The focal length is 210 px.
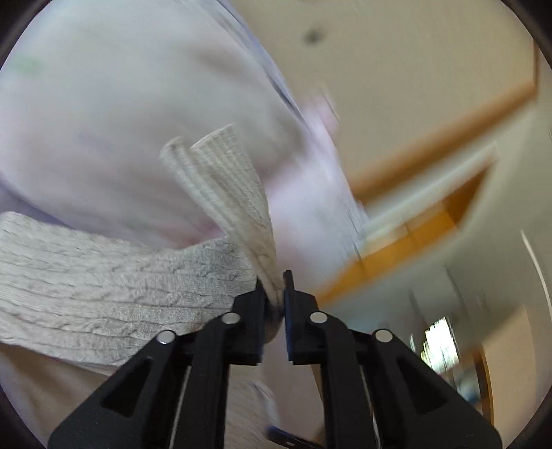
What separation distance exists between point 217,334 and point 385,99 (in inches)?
18.41

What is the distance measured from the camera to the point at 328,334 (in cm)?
6.6

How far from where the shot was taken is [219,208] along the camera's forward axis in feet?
0.258

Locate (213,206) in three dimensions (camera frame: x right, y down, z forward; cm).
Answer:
(-2.3, -0.8, 7.8)

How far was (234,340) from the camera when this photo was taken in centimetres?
6.7

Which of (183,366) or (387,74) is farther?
(387,74)

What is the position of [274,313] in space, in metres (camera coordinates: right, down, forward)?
(0.000, 0.040, 0.095)

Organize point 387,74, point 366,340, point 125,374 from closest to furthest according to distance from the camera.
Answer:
point 125,374, point 366,340, point 387,74

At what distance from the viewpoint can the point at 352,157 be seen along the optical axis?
41.5 cm

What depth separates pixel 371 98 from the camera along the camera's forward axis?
0.325 metres

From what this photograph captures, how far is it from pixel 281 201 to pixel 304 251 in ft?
0.339

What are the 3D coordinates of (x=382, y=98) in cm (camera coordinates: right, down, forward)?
(21.8, -25.9, 32.8)

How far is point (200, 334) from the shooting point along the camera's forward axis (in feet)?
0.209

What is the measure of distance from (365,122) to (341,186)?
0.505 feet

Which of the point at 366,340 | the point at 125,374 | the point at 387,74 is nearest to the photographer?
the point at 125,374

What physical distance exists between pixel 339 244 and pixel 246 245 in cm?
34.4

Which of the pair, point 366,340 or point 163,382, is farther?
point 366,340

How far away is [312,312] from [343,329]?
16 millimetres

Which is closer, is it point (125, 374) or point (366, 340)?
point (125, 374)

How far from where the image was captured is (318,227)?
371 millimetres

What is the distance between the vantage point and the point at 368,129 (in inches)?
14.86

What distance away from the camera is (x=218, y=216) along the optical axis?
0.260 feet
